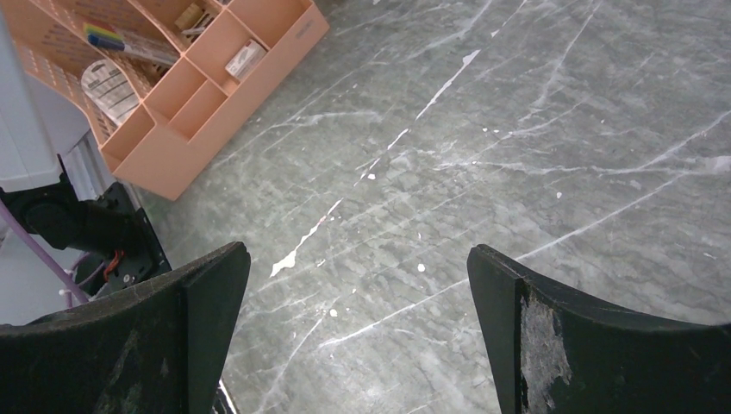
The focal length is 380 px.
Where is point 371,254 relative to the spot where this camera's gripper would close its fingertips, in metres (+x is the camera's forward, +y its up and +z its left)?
(0.211, -0.028, -0.005)

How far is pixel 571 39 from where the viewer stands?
0.354 meters

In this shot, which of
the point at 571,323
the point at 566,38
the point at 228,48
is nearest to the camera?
the point at 571,323

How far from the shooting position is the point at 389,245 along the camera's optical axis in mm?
356

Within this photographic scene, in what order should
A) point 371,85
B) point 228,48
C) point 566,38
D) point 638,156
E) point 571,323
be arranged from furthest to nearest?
point 228,48, point 371,85, point 566,38, point 638,156, point 571,323

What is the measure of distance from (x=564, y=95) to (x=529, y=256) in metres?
0.153

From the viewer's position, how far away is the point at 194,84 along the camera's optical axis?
490mm

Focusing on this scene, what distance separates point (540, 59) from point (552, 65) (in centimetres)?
1.5

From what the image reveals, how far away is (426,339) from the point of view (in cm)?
31.1

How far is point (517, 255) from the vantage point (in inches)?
12.02

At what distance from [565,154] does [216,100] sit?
420 millimetres

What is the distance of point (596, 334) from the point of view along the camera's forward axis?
2.49 inches

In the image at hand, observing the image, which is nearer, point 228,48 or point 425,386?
point 425,386

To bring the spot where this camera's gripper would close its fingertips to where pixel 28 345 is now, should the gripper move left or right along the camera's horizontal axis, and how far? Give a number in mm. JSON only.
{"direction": "left", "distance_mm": 45}

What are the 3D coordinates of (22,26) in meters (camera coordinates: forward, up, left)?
(0.545, 0.263, 0.513)

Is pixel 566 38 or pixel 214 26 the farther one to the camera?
pixel 214 26

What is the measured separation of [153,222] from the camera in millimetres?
517

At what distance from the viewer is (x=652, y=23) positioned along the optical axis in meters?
0.327

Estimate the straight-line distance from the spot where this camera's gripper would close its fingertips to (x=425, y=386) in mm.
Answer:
202

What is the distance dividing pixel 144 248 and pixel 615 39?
0.583 meters

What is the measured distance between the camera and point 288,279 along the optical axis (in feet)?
1.280

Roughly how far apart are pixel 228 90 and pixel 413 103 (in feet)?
0.854

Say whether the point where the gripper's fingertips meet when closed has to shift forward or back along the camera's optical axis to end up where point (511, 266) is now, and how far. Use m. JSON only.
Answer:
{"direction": "back", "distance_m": 0.039}

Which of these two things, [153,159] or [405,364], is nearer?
[405,364]

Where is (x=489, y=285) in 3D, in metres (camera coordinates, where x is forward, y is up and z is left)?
(0.121, -0.026, -0.038)

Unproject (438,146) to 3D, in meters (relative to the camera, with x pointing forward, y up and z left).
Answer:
(0.372, 0.059, -0.066)

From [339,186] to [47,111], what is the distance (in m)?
0.592
